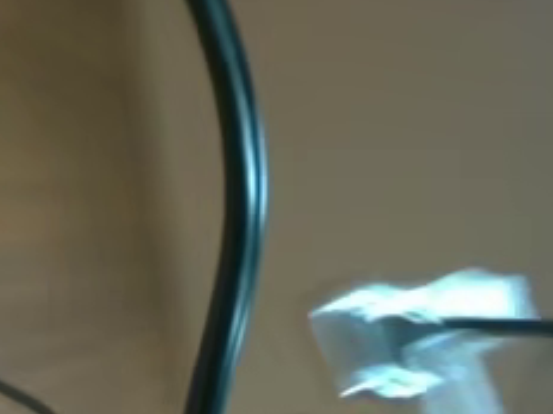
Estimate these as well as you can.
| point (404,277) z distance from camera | 92.4cm |
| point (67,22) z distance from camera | 63.4cm |
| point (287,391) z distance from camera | 96.5cm |
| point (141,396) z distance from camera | 68.6cm |
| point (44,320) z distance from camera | 55.1cm |
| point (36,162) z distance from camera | 56.4cm |
